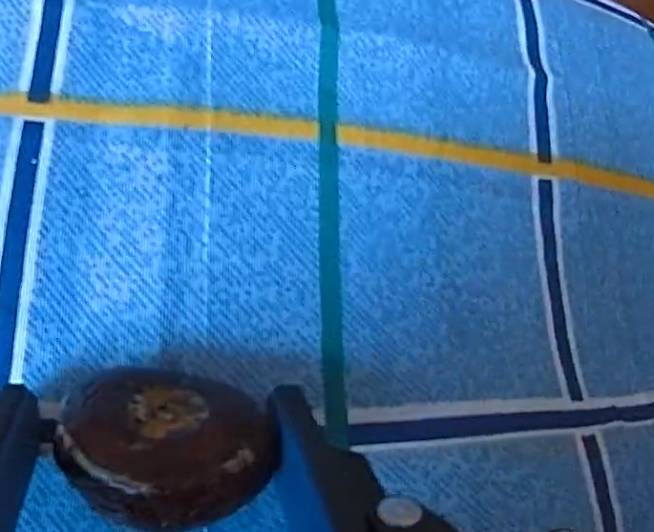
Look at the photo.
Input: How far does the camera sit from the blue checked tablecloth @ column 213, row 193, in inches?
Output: About 5.7in.
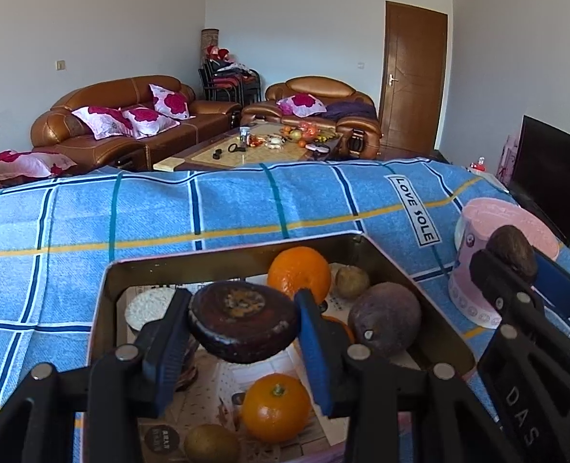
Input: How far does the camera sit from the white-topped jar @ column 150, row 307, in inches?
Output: About 5.2in.
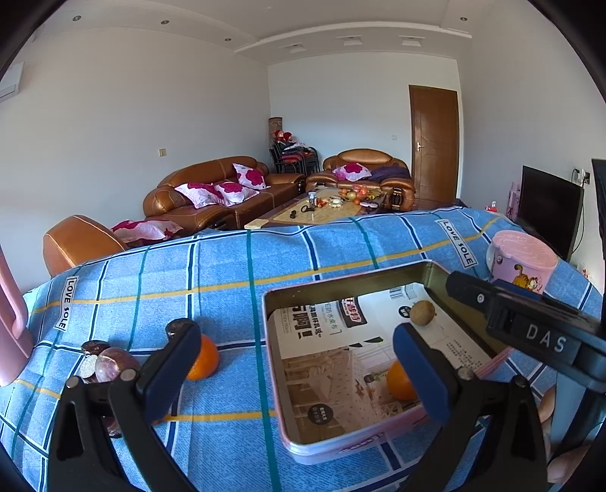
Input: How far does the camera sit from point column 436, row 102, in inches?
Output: About 108.2in.
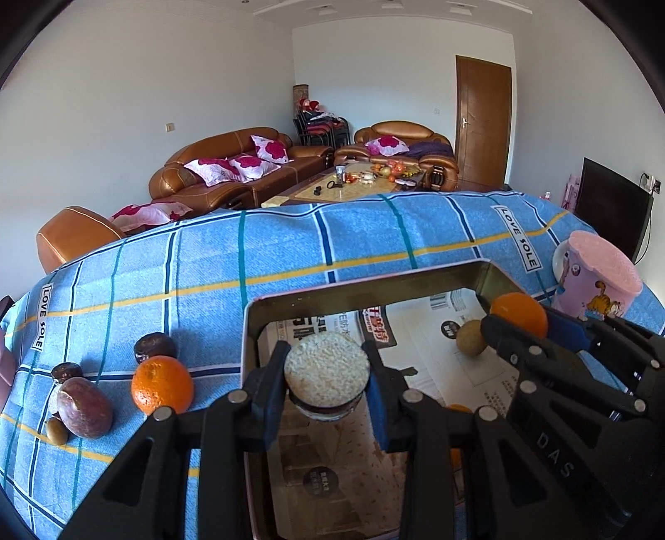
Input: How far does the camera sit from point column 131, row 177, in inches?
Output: About 64.6in.
